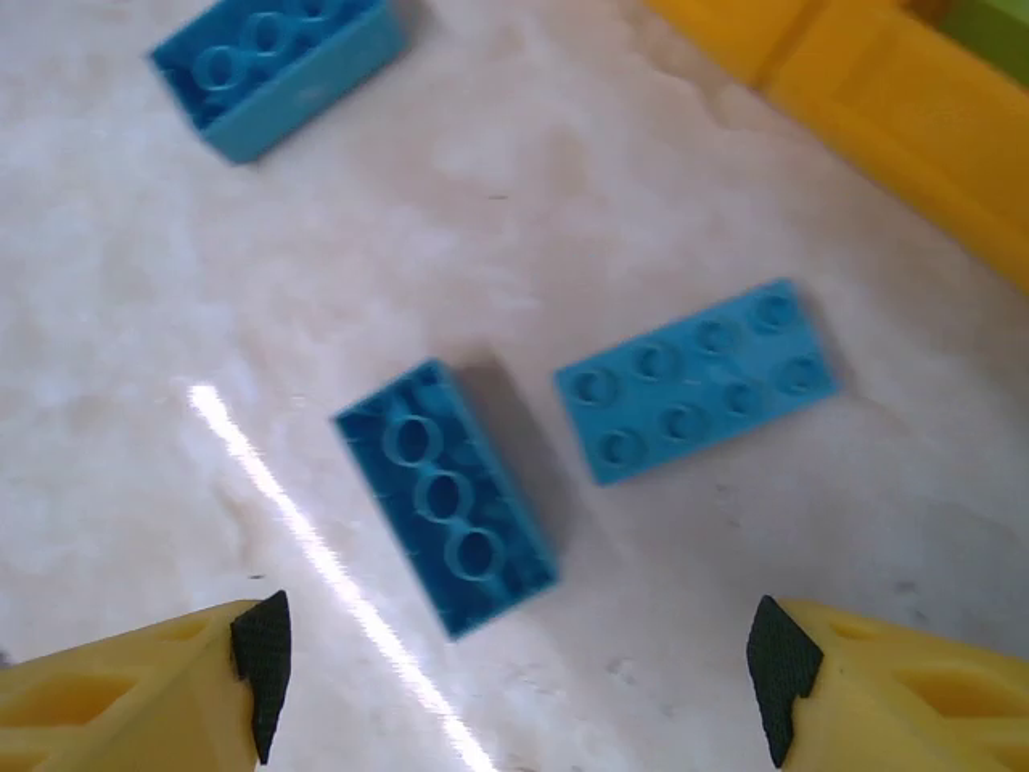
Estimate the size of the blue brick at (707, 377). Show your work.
Real size ≈ 6.2 cm
Opposite edges: (578, 431), (814, 334)
Size in the image = √((814 − 578)² + (431 − 334)²) = 255 px
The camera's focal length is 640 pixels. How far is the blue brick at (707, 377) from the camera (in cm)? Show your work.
Distance = focal length × real size / size in the image = 640 × 6.2 / 255 = 15.6 cm
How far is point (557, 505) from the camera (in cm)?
17.6
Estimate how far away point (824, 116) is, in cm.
14.4
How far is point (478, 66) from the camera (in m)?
0.189
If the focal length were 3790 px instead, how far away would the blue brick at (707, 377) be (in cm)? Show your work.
Distance = focal length × real size / size in the image = 3790 × 6.2 / 255 = 92.1 cm
